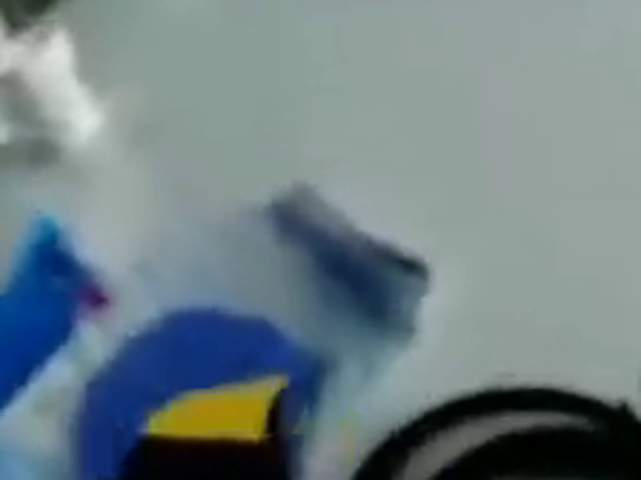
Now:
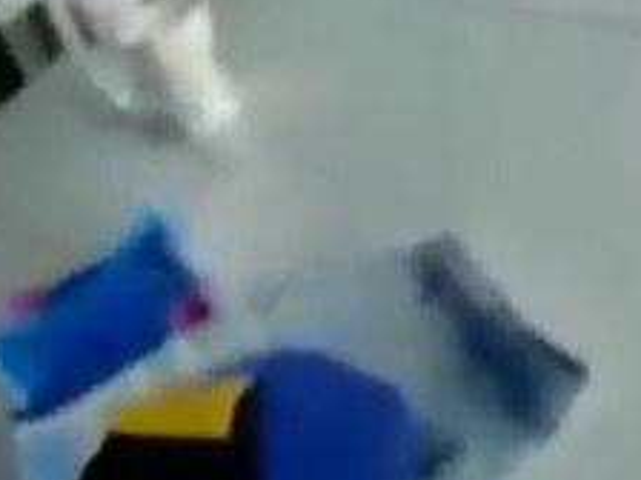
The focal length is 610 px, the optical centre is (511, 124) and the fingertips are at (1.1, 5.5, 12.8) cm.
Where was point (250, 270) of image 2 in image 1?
[134, 254]
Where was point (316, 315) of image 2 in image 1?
[189, 277]
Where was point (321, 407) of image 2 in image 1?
[211, 351]
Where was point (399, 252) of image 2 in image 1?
[255, 207]
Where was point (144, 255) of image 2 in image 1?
[44, 261]
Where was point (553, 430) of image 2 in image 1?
[410, 325]
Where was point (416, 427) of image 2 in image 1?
[294, 351]
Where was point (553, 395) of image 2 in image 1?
[404, 295]
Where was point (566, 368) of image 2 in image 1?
[411, 269]
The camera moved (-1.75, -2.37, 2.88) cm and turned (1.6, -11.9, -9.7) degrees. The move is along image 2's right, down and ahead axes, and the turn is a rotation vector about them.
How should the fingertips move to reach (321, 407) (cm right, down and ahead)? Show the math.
In image 1: (211, 351)
Lens distortion: too large to triangulate
Depth ≈ 18.8 cm
Right of the camera ≈ -6.6 cm
Down from the camera ≈ 9.8 cm
From the fingertips = (right, down, depth) - fingertips = (-6.6, 9.8, 18.8) - (1.1, 5.5, 12.8) = (-7.7, 4.3, 6.0) cm
Between the fingers? no
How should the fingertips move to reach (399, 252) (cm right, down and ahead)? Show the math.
In image 1: (255, 207)
Lens distortion: large, but it has little effect on this depth
With the camera's turn undone = (255, 207) rotated by (-1.6, 11.9, 9.7) degrees = (382, 187)
Shift in y = 187 - 252 = -65 px
Pixels from centre = 187 - 124 = 63 px
Depth = (focal length × move down - pixels from centre × move ahead) / shift = (610 × (-2.37) - 63 × 2.88) / (-65) = (-1445.7 - 181.44) / (-65) = -1627.14 / (-65) = 25.0 cm
Right of the camera ≈ -4.7 cm
Down from the camera ≈ 5.4 cm
From the fingertips = (right, down, depth) - fingertips = (-4.7, 5.4, 25.0) - (1.1, 5.5, 12.8) = (-5.8, -0.1, 12.2) cm
Between the fingers? no
